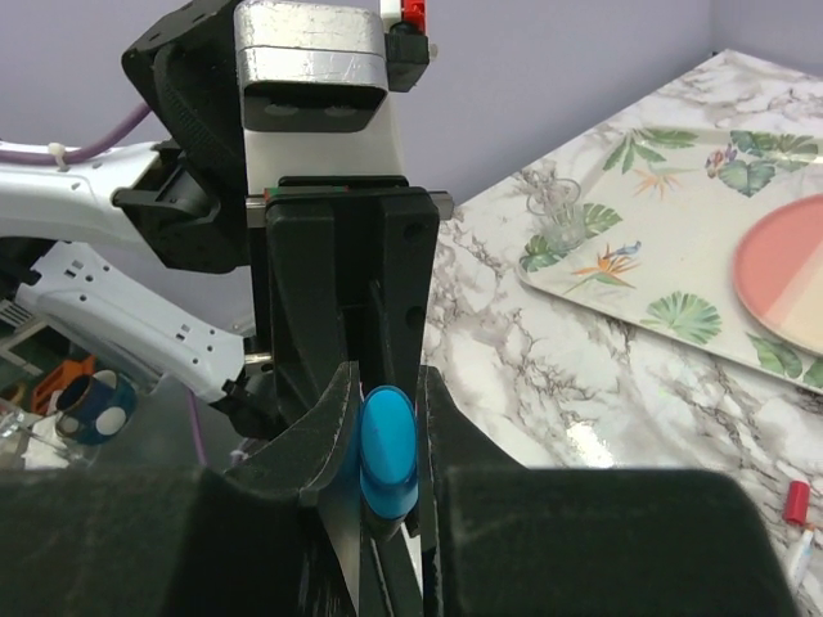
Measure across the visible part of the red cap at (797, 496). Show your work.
True size ≈ 3.2 cm
Opposite edges: (793, 524), (800, 481)
Size in pixels = sqrt((800 - 793)^2 + (524 - 481)^2) = 44 px
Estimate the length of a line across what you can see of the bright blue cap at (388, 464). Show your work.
True size ≈ 3.2 cm
Opposite edges: (388, 386), (388, 519)
Size in pixels = 519 - 386 = 133 px
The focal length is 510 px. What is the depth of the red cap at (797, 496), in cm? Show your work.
Depth = focal length * true size / size in pixels = 510 * 3.2 / 44 = 37.1 cm
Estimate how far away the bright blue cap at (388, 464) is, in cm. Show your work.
Depth = focal length * true size / size in pixels = 510 * 3.2 / 133 = 12.3 cm
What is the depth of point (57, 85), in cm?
56.0
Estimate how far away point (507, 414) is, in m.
0.525
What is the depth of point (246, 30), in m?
0.131
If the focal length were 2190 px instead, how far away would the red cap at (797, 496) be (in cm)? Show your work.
Depth = focal length * true size / size in pixels = 2190 * 3.2 / 44 = 159.3 cm
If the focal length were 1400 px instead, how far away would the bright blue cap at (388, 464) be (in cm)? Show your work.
Depth = focal length * true size / size in pixels = 1400 * 3.2 / 133 = 33.7 cm
